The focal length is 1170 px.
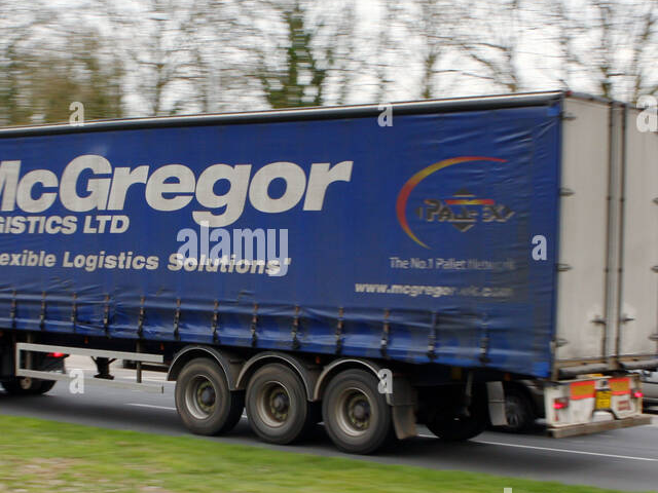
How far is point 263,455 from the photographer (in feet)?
41.9

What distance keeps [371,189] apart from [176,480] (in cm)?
450

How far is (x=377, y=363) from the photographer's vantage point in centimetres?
1361

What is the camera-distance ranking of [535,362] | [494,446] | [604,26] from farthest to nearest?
1. [604,26]
2. [494,446]
3. [535,362]

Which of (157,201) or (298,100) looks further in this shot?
(298,100)

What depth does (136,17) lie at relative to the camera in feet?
112

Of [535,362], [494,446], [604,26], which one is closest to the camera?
[535,362]

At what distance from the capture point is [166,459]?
11.8 metres

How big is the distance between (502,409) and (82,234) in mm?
6248

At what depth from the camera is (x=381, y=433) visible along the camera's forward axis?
13.3m

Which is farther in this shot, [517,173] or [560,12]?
[560,12]

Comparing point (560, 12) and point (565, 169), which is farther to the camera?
point (560, 12)

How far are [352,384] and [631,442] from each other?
14.4ft

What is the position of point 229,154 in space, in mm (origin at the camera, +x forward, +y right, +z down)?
(14589, -1241, -1148)

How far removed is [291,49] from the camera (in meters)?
32.0

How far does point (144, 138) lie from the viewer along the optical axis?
15.4 meters

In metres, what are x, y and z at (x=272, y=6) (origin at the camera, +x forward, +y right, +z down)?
(32.52, -1.56, -6.62)

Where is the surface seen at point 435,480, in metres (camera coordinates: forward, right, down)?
(11.29, 1.02, 2.25)

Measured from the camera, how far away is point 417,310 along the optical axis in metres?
13.0

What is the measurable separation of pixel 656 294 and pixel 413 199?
3.19 meters

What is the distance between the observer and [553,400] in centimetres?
1237

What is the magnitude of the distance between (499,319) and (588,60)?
18220 millimetres

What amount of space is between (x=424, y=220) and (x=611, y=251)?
2.05m
